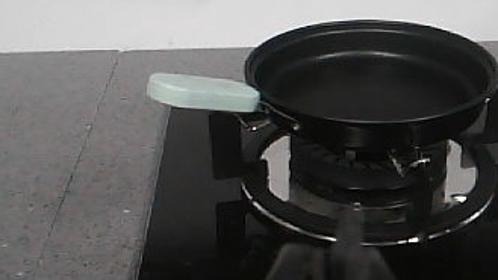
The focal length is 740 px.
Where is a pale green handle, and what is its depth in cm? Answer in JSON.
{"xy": [179, 91], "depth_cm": 38.4}
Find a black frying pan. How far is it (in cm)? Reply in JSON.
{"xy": [361, 84], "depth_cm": 53.3}
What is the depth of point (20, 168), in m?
0.54
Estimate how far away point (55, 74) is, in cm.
68.7
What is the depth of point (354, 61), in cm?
55.3
